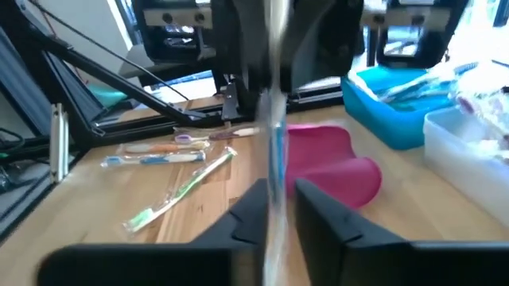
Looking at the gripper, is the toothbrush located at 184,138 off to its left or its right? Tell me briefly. left
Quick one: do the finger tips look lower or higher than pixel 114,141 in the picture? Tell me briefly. In the picture, the finger tips appear lower than pixel 114,141.
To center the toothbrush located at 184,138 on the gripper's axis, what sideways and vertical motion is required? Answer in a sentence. Shift 15.3 cm left and 11.0 cm down.
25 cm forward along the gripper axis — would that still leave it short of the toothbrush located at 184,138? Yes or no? Yes
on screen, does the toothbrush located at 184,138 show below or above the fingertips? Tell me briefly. The toothbrush located at 184,138 appears above the fingertips in the picture.
